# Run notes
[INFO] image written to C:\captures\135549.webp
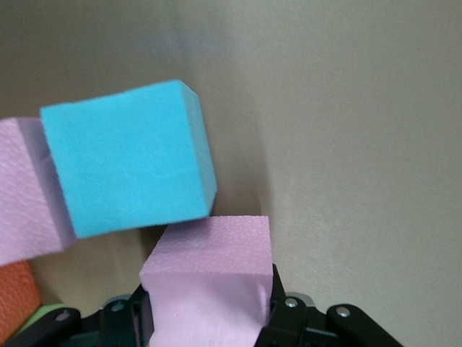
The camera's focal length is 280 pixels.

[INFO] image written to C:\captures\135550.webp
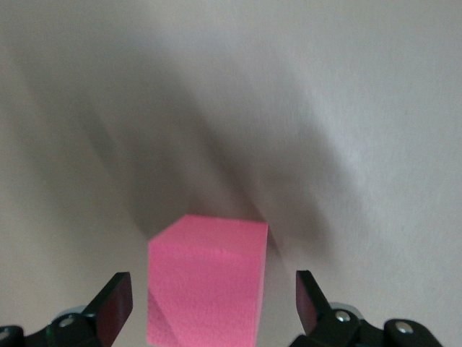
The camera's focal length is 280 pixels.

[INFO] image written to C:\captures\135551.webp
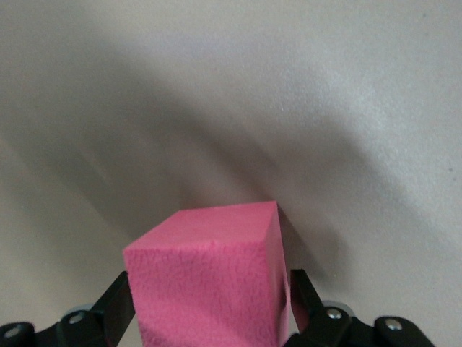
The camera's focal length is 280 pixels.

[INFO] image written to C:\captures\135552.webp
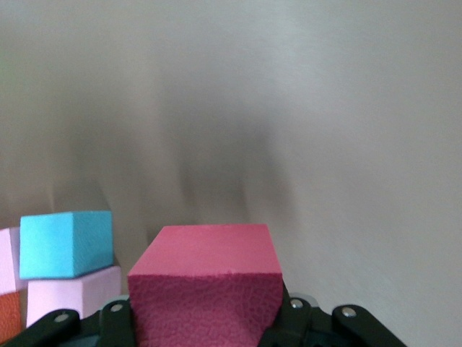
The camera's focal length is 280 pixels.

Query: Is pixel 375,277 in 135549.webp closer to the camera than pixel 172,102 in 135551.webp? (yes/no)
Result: no
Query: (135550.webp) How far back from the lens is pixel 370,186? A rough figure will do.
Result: approximately 18 cm
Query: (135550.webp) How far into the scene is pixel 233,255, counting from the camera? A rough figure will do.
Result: approximately 13 cm
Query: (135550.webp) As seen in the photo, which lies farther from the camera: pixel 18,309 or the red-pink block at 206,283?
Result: pixel 18,309
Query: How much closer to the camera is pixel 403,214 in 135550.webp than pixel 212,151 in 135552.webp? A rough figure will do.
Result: 12 cm
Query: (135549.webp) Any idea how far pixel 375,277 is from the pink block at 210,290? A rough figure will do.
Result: approximately 13 cm
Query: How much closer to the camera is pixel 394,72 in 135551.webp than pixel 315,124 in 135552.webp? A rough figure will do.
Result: 15 cm
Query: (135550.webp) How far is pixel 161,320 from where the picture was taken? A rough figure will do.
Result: approximately 14 cm
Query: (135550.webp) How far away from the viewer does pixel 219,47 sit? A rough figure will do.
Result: approximately 19 cm
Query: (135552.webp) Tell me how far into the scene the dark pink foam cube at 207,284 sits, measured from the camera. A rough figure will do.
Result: approximately 10 cm
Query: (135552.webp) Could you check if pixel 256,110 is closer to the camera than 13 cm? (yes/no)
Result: no
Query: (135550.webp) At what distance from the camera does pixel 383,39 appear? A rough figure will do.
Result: approximately 17 cm
